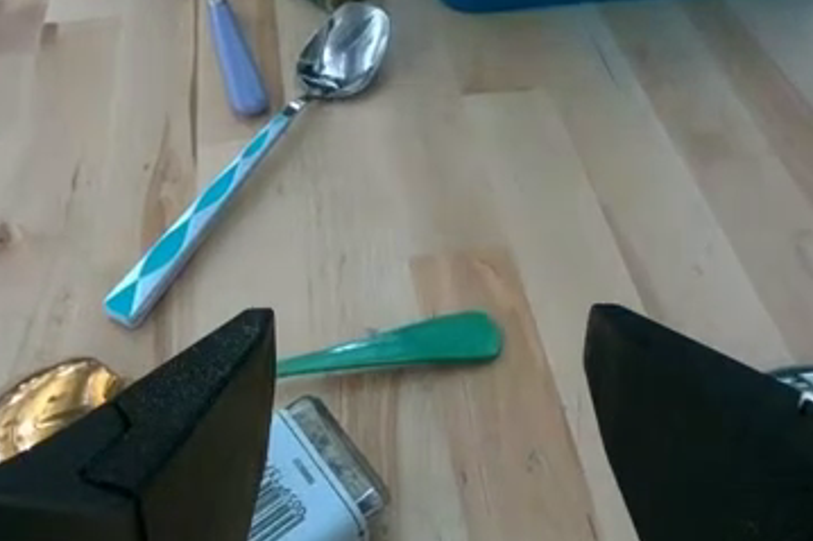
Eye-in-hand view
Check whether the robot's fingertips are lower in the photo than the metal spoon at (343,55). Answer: yes
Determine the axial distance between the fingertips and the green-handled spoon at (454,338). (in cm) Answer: about 14.3cm
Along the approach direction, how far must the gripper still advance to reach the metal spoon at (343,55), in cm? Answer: about 27.0cm
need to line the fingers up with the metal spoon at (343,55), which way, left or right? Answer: left
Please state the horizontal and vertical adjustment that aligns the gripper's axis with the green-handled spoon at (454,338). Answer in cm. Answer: right by 2.2cm, down by 8.3cm
